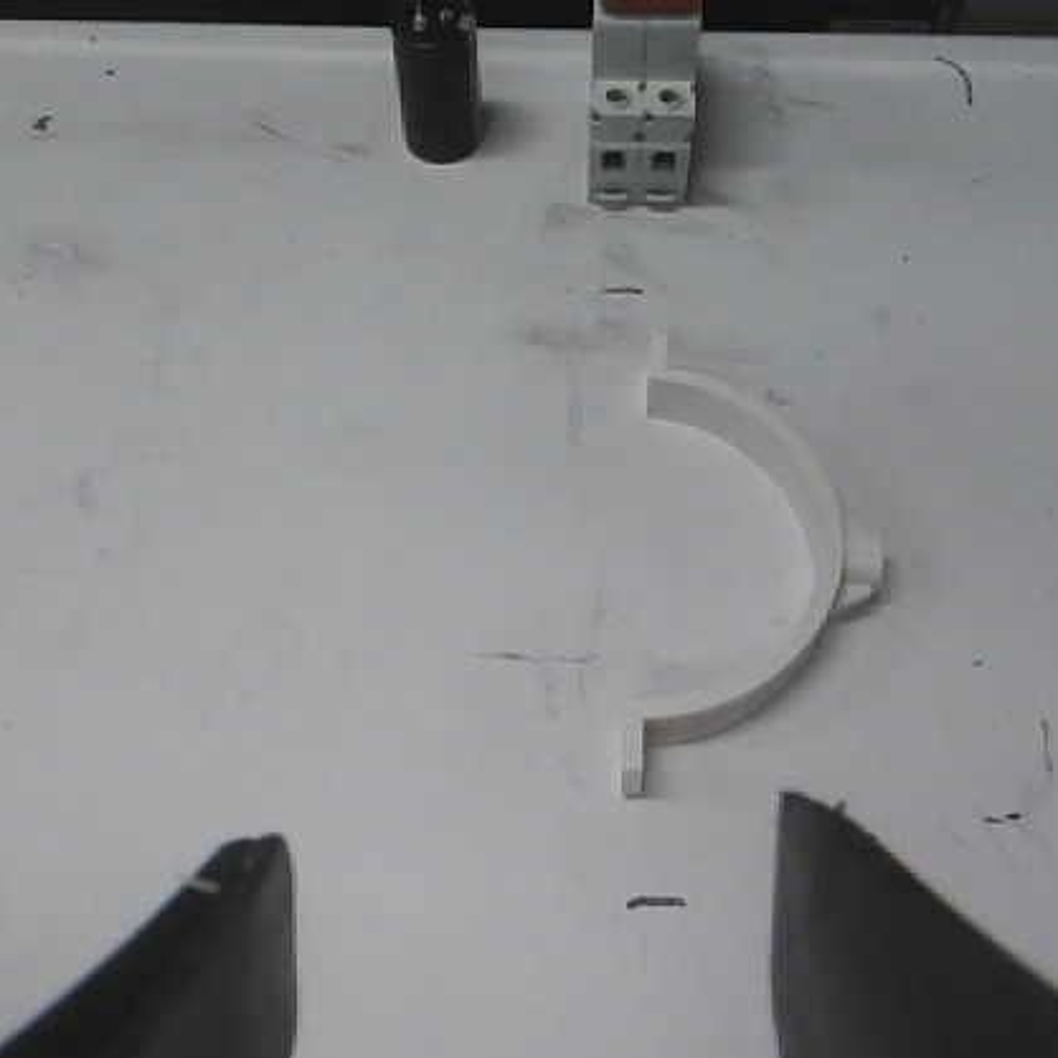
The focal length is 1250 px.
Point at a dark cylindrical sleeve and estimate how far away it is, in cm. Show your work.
Pixel: (440, 82)
Opposite edges: (397, 84), (478, 78)
Span in pixels = sqrt((478 - 397)**2 + (84 - 78)**2) = 81 px
True span ~ 2.9 cm
Depth = focal length * true span / span in pixels = 1250 * 2.9 / 81 = 44.8 cm
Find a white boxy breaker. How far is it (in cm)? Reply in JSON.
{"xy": [640, 112], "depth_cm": 42.1}
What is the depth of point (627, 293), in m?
0.438
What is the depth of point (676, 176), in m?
0.443
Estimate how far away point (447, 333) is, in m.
0.433
